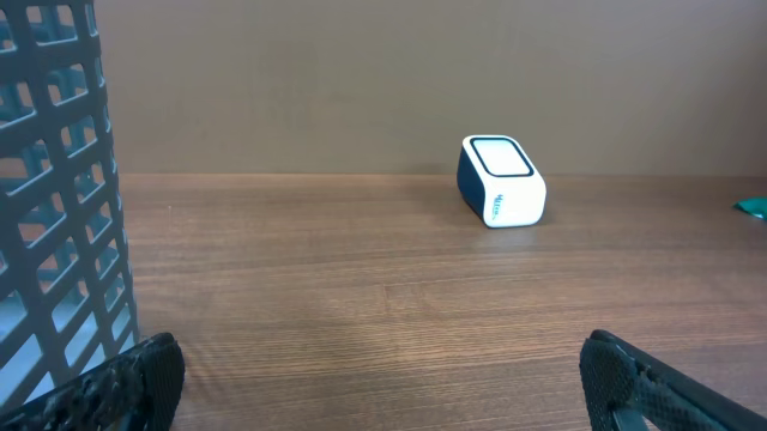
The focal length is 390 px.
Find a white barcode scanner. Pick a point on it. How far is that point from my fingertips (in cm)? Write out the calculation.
Where the fingertips would meet: at (381, 354), depth ≈ 9.5 cm
White barcode scanner: at (501, 186), depth ≈ 49.2 cm
Ahead = object depth - fingertip depth = 49.2 - 9.5 = 39.7 cm
Right of the fingertips ≈ 14.8 cm
Down from the fingertips ≈ -7.2 cm
Total distance = √(ahead² + right² + down²) = √(39.7² + 14.8² + (-7.2)²) = 43.0 cm
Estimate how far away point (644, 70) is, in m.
0.625
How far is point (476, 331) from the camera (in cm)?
35.0
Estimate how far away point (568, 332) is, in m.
0.357
